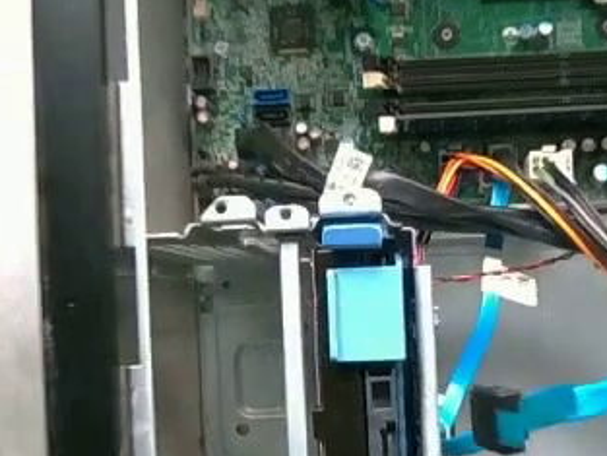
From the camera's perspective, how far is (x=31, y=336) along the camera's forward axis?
387 millimetres

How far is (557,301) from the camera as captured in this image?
361 mm

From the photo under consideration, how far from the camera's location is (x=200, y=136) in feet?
1.200

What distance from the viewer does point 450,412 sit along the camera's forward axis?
28.4 centimetres

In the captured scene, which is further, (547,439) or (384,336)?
(547,439)

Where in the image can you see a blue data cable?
(526, 412)

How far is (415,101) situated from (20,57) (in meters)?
0.200

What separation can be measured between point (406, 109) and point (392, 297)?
0.509ft

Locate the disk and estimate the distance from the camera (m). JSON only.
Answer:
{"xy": [373, 321], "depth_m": 0.212}

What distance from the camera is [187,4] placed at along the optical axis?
0.374 meters

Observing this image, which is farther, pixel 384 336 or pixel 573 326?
pixel 573 326

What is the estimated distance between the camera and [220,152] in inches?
14.34

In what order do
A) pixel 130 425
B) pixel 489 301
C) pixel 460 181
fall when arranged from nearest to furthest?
pixel 130 425 → pixel 489 301 → pixel 460 181

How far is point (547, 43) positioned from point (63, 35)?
0.229 meters

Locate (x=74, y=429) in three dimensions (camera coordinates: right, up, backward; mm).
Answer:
(-59, -52, -201)

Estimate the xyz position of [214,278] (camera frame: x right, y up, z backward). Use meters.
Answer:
(-0.042, -0.025, -0.374)

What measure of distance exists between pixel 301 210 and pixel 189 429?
15.8cm

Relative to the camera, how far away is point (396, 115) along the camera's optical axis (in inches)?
13.26

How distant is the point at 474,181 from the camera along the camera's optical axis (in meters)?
0.341
